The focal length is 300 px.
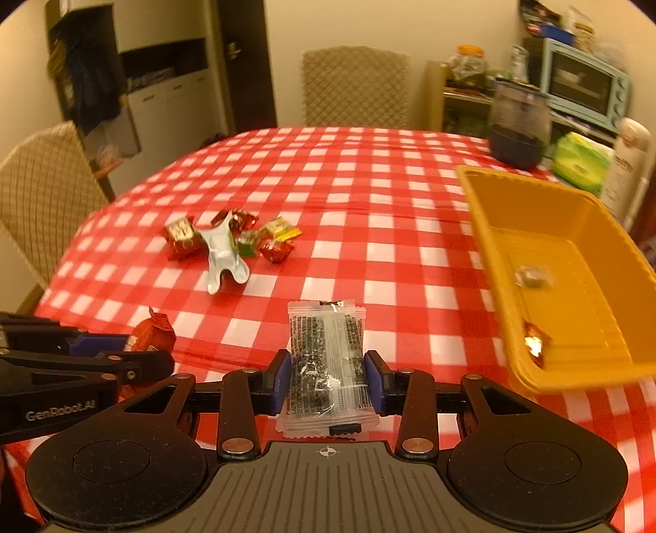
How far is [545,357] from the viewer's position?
0.661 feet

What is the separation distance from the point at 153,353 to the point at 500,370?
9.24 inches

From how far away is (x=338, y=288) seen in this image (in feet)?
0.897

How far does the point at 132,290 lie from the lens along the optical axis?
0.289 metres

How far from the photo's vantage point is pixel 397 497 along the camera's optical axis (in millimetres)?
43

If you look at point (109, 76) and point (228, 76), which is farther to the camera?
point (228, 76)

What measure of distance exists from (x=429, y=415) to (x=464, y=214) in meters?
0.339

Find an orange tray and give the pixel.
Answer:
(504,263)

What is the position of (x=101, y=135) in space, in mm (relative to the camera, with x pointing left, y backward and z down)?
(1703, -1654, -1125)

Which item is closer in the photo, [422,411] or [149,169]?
[422,411]

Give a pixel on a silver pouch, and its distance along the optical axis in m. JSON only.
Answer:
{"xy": [222, 253], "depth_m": 0.282}

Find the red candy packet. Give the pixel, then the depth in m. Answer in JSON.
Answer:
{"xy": [153, 331], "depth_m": 0.161}

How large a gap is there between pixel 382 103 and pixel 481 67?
44.8cm

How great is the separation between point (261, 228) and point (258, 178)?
15.0 centimetres

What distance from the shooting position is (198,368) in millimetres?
217

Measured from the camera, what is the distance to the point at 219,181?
1.511ft

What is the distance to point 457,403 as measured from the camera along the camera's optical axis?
0.083 m

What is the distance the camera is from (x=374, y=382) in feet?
0.360

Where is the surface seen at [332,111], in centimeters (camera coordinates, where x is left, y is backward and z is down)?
(-2.3, -109.8, -69.3)

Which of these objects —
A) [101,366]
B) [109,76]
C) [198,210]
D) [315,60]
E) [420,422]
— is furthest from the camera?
[109,76]
